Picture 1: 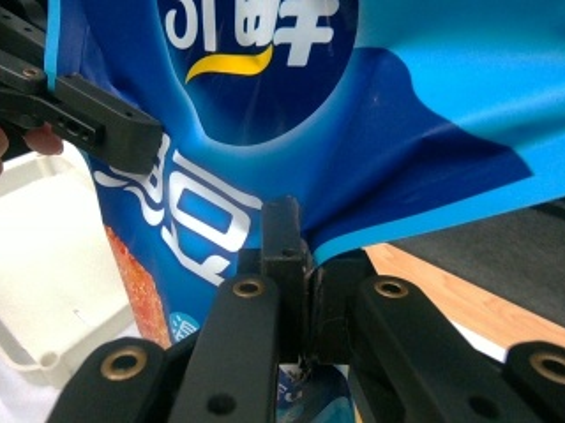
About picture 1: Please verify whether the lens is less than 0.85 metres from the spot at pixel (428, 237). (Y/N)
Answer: N.
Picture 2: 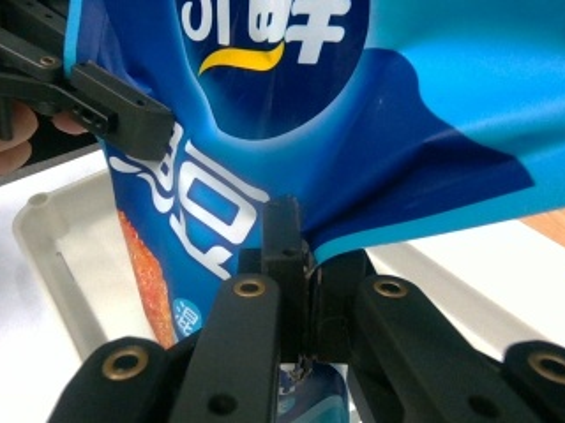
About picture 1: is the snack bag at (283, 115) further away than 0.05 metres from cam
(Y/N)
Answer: Y.
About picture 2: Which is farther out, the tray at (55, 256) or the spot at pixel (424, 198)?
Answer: The tray at (55, 256).
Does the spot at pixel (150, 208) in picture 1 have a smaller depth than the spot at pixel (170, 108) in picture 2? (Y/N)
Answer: N.
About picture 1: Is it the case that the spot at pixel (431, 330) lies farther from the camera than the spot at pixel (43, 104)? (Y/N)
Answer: N.
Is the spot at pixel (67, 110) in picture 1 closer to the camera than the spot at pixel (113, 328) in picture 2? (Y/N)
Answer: Y.
